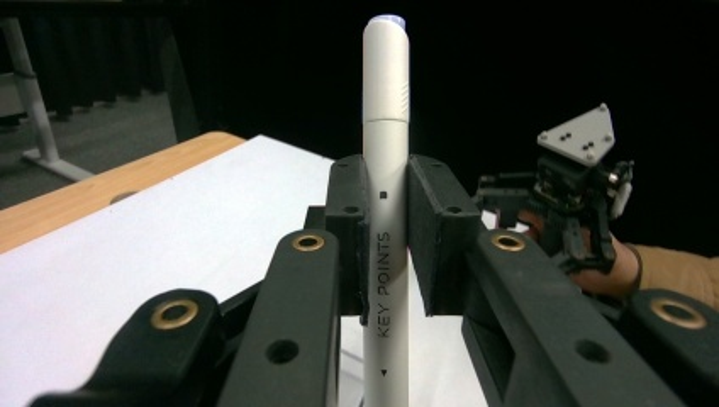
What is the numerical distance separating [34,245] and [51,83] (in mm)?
1955

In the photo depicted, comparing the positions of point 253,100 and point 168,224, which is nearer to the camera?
point 168,224

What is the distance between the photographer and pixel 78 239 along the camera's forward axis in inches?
14.52

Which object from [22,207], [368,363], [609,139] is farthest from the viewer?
[22,207]

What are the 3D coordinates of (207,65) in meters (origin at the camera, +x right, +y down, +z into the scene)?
(-0.462, -0.424, 1.124)

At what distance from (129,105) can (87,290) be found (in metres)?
2.357

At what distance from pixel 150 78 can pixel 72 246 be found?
2.447 m

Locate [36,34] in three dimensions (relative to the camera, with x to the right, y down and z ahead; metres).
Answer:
(-1.409, -0.738, 1.600)

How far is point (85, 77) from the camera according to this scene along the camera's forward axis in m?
1.934

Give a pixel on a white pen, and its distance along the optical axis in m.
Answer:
[385,211], 0.111 m

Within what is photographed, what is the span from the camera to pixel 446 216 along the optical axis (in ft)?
0.266

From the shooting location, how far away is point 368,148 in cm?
11.5

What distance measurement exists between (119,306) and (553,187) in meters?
0.400

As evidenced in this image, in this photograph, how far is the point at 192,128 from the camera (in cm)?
134.5

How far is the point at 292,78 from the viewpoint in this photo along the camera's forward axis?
89.6cm

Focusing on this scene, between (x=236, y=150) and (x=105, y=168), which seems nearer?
(x=236, y=150)

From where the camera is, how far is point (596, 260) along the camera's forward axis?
0.300 meters

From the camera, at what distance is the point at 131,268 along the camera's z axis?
0.349 metres
